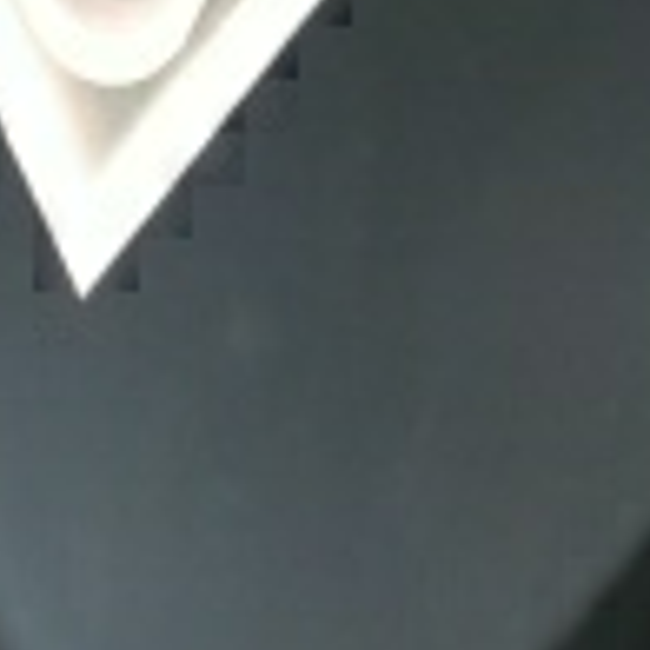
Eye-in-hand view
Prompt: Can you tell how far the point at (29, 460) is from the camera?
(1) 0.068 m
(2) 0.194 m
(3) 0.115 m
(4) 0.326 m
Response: (2) 0.194 m

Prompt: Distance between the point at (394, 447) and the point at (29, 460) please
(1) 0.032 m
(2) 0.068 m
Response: (2) 0.068 m

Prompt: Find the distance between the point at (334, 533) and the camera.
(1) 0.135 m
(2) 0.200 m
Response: (2) 0.200 m

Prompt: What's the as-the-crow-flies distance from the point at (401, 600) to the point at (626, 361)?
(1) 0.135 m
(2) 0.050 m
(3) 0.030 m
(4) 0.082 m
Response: (2) 0.050 m

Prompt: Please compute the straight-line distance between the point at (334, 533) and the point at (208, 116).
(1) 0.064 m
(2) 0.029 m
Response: (1) 0.064 m

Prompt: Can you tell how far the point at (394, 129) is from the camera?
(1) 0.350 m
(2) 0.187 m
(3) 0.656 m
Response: (2) 0.187 m

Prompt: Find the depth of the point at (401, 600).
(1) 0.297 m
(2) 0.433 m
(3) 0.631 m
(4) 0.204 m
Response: (4) 0.204 m

